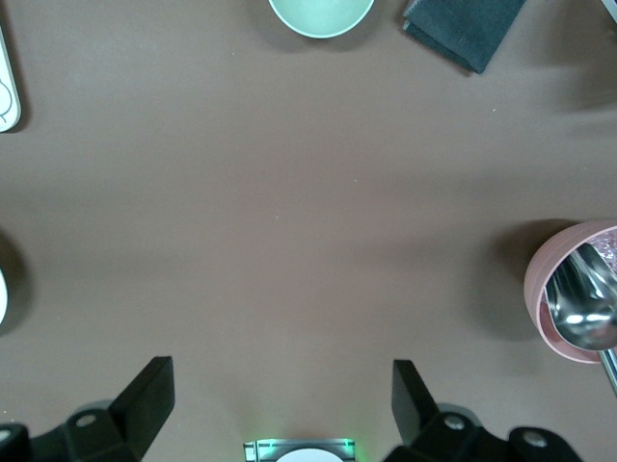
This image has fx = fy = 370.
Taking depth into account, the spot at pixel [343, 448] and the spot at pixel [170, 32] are 70.2 cm apart.
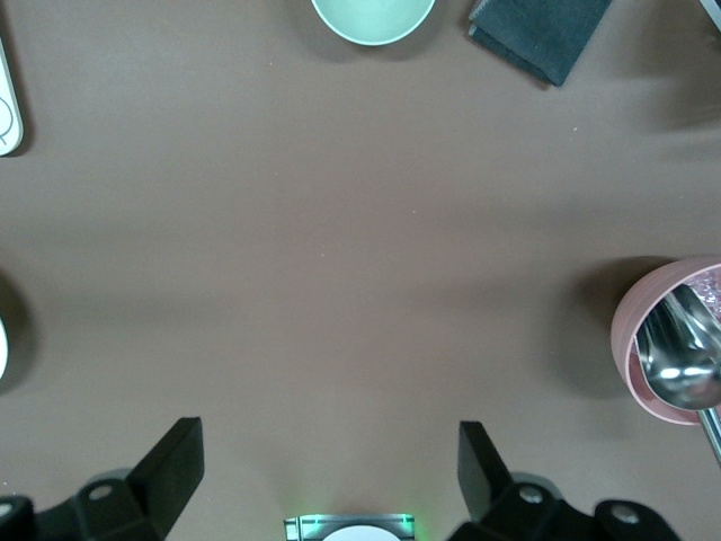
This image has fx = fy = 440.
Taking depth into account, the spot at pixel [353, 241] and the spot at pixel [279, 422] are 27.5 cm apart.
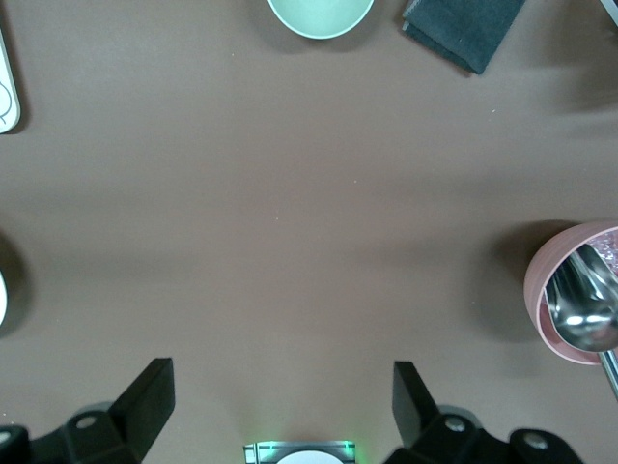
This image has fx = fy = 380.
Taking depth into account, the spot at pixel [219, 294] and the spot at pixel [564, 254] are 45.8 cm apart.
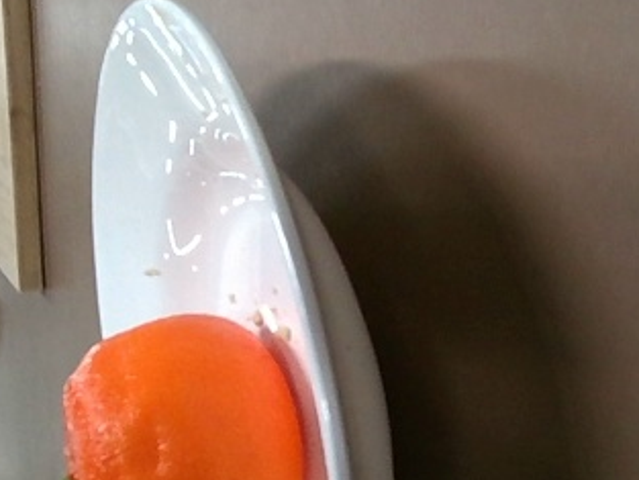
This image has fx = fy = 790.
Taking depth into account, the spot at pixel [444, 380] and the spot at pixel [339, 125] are 7.7 cm apart.
